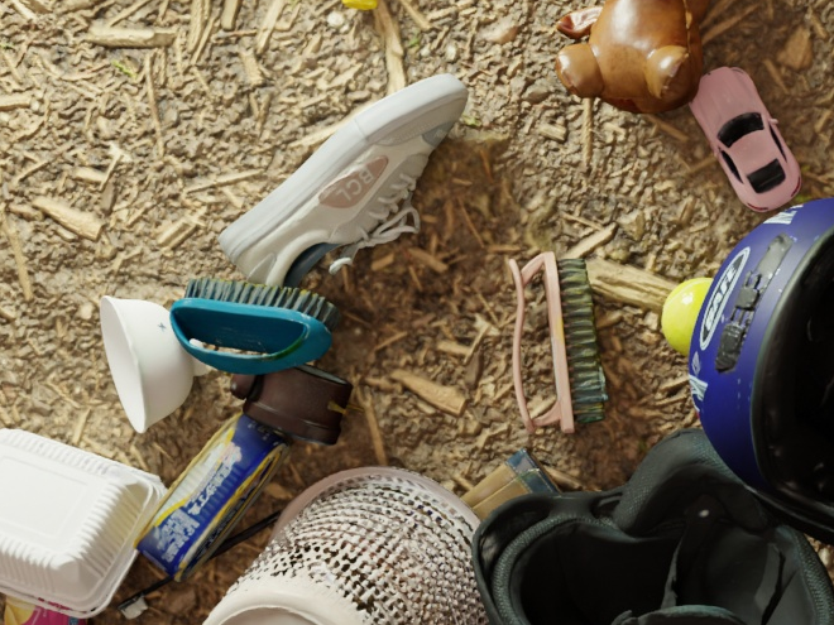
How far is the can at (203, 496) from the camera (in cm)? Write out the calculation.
Opposite edges: (269, 428), (157, 567)
Physical span across the line of sight ≈ 15.1 cm
Apparent span = √((269 − 157)² + (567 − 428)²) = 179 px
Focal length ≈ 1160 px
Distance from the camera = focal length × physical span ÷ apparent span = 1160 × 15.1 ÷ 179 = 97.9 cm
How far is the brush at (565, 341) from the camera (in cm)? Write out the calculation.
Opposite edges: (540, 253), (568, 433)
Physical span across the line of sight ≈ 14.8 cm
Apparent span = √((568 − 540)² + (433 − 253)²) = 182 px
Distance from the camera = focal length × physical span ÷ apparent span = 1160 × 14.8 ÷ 182 = 94.3 cm
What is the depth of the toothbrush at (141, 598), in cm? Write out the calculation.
Opposite edges: (119, 612), (279, 516)
Physical span across the line of sight ≈ 16.4 cm
Apparent span = √((279 − 119)² + (612 − 516)²) = 187 px
Distance from the camera = focal length × physical span ÷ apparent span = 1160 × 16.4 ÷ 187 = 101.7 cm
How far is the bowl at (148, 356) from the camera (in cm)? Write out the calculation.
Opposite edges: (101, 297), (179, 407)
Physical span across the line of sight ≈ 11.3 cm
Apparent span = √((179 − 101)² + (407 − 297)²) = 135 px
Distance from the camera = focal length × physical span ÷ apparent span = 1160 × 11.3 ÷ 135 = 97.1 cm
